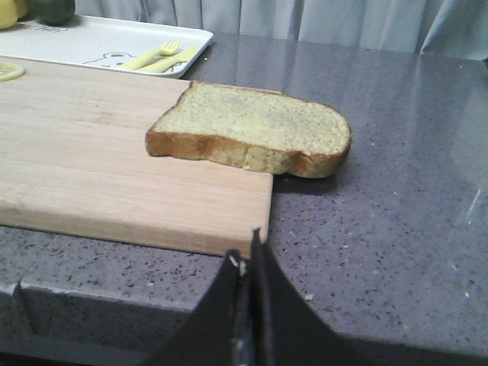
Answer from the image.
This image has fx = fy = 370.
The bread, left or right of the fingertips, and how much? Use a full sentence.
The left/right displacement of the bread relative to the tool tip is 0.005 metres right.
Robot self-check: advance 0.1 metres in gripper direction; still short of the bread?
yes
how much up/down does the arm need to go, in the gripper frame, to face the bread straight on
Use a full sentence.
Viewed through the wrist-mounted camera, the bread is displaced vertically from the gripper's boresight by 0.004 metres up.
